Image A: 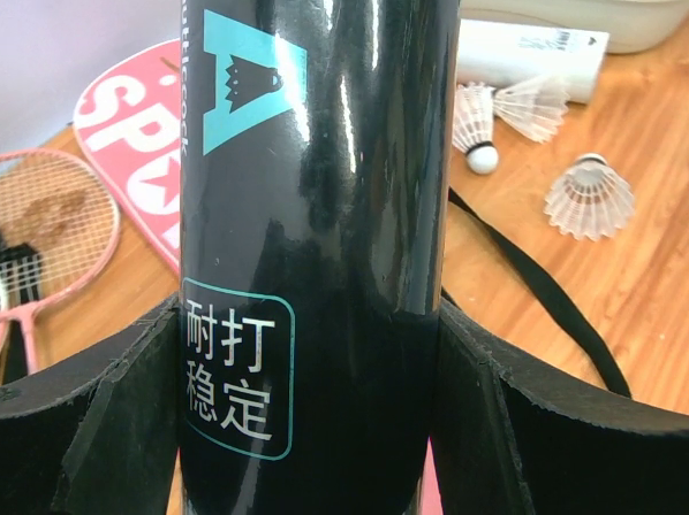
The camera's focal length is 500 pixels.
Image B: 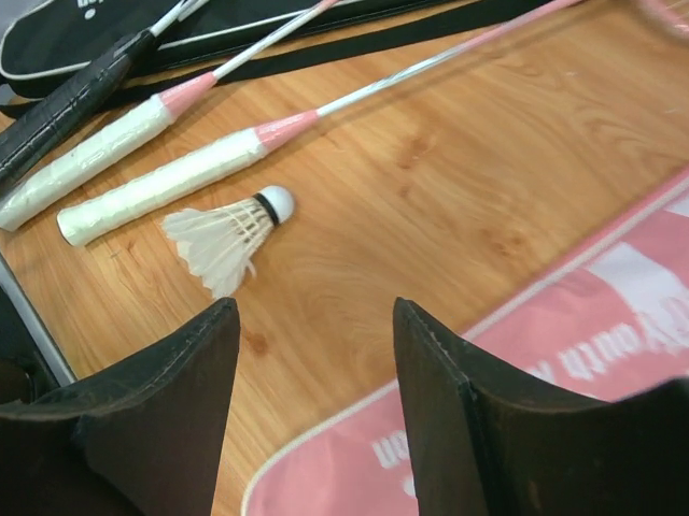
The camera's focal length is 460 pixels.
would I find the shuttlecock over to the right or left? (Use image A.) right
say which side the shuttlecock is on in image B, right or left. left
